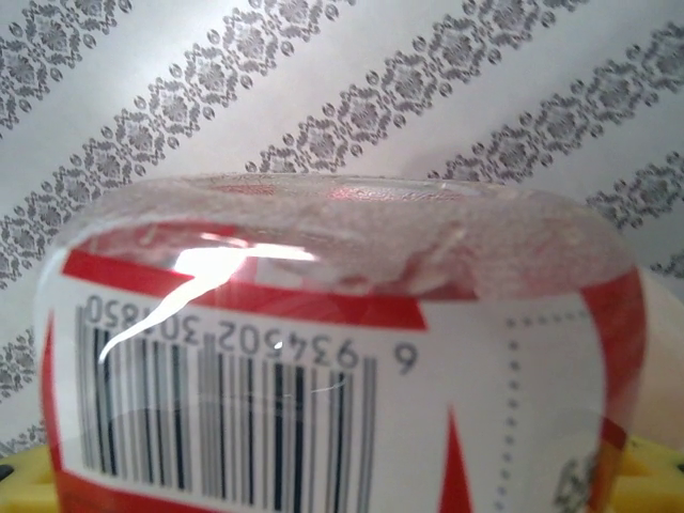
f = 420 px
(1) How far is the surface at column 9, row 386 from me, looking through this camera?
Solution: ~0.704 m
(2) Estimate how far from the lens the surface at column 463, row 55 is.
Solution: ~0.448 m
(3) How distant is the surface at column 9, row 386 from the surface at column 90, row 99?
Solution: ~0.524 m
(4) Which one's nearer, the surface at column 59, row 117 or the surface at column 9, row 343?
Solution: the surface at column 59, row 117
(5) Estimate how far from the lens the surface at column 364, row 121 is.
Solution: ~0.485 m
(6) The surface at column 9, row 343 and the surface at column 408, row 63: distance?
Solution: ~0.728 m
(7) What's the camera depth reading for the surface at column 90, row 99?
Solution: ~0.499 m
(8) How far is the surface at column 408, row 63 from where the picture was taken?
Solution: ~0.455 m
